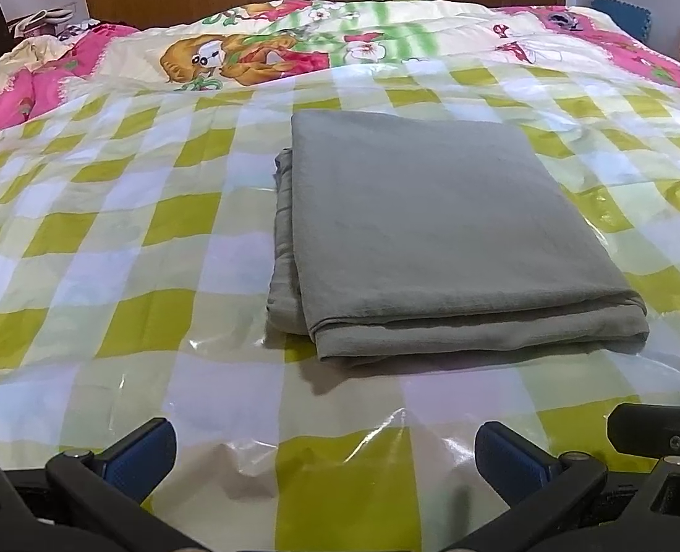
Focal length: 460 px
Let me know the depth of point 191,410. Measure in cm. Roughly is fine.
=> Around 19 cm.
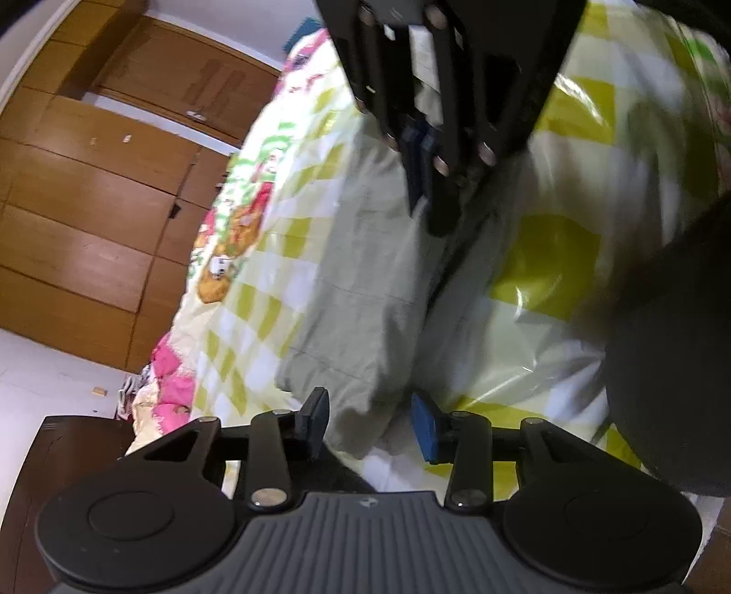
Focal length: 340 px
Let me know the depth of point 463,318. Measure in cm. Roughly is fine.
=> Around 18 cm.
